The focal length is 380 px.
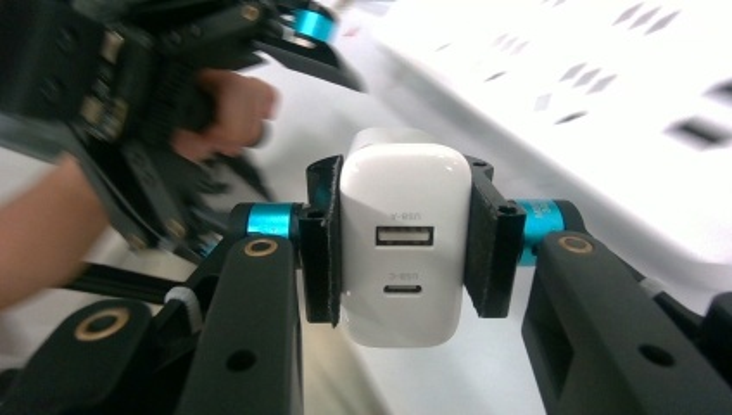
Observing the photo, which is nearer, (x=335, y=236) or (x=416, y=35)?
(x=335, y=236)

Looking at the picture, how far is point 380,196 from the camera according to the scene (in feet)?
0.315

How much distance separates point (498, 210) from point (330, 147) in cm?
20.9

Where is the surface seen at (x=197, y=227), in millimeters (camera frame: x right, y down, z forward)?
(-70, 9, 157)

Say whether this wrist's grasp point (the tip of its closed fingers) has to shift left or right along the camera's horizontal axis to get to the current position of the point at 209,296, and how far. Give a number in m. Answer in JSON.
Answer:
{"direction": "left", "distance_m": 0.042}

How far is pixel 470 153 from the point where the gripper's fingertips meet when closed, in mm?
98

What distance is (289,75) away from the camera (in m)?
0.383

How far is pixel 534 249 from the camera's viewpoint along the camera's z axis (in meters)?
0.088

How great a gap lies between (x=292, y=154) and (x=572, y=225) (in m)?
0.258

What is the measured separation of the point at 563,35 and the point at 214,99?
0.164 metres

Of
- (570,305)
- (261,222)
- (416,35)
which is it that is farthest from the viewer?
(416,35)

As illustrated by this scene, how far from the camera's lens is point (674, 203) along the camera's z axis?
0.335ft

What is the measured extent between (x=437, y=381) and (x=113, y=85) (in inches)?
7.28

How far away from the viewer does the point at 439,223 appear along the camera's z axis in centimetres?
9.7

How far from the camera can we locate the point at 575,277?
0.066 metres

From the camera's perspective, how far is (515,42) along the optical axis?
0.527ft

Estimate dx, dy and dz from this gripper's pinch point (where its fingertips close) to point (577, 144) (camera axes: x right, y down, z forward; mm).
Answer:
(63, -28, 14)

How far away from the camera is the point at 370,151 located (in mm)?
94

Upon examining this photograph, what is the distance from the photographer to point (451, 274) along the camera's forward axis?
4.02 inches

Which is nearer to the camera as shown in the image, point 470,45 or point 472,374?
point 472,374

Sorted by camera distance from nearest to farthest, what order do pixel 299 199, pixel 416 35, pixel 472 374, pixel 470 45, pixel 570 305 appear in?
pixel 570 305, pixel 472 374, pixel 470 45, pixel 416 35, pixel 299 199

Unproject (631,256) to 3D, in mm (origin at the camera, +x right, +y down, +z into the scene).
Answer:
(93, 17, 130)

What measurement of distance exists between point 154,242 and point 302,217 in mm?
109

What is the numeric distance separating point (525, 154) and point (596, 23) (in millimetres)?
56

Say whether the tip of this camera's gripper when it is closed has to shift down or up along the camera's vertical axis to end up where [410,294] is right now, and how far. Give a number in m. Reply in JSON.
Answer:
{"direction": "down", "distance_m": 0.018}

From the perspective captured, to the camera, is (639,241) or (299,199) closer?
(639,241)

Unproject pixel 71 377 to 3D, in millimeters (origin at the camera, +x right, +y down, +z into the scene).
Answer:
(-38, 22, 48)
